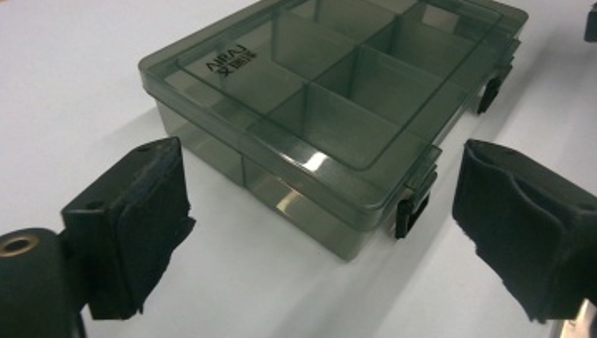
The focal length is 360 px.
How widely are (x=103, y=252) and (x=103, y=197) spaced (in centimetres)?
1.1

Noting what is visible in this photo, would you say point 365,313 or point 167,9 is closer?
point 365,313

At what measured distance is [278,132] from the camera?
15.2 cm

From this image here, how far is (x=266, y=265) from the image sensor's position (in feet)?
0.525

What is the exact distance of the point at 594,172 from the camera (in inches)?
8.19

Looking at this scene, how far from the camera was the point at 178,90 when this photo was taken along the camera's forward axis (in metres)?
0.167

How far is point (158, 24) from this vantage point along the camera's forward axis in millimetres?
290

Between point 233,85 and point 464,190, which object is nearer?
point 464,190

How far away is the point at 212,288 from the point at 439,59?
7.55 inches

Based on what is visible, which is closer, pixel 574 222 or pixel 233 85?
pixel 574 222

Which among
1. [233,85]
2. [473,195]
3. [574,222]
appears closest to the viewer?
[574,222]

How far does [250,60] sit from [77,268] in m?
0.141

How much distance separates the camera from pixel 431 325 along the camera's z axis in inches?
5.75

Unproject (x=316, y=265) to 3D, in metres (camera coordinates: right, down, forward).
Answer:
(0.008, 0.043, 0.161)

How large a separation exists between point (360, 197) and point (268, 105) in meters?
0.063

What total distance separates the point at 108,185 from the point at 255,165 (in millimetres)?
89

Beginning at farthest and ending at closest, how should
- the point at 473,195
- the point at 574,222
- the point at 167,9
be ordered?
the point at 167,9 → the point at 473,195 → the point at 574,222

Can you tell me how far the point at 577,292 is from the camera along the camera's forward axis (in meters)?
0.070

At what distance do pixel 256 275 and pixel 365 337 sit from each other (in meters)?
0.051

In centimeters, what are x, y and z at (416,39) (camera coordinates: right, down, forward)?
(7.6, -8.4, 23.4)

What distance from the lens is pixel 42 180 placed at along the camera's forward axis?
18.4cm

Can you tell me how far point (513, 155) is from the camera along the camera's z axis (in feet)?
0.292

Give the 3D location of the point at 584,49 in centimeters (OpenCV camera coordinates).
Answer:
(23.8, -10.0, 30.1)
